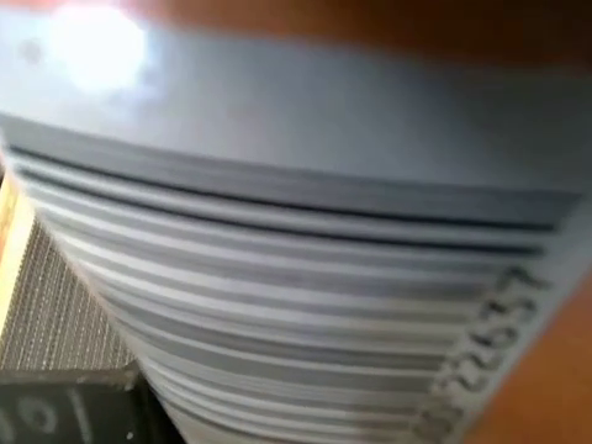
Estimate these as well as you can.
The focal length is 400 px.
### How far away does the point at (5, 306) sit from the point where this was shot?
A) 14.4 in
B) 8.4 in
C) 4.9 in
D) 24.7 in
A

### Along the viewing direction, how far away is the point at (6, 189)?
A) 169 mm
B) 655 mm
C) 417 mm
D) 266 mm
C

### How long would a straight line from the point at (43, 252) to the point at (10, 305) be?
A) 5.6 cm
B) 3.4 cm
A

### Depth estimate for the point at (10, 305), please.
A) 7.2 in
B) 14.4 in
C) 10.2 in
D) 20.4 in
B

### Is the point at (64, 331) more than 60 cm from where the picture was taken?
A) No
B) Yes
A

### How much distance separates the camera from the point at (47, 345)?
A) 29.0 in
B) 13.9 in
B

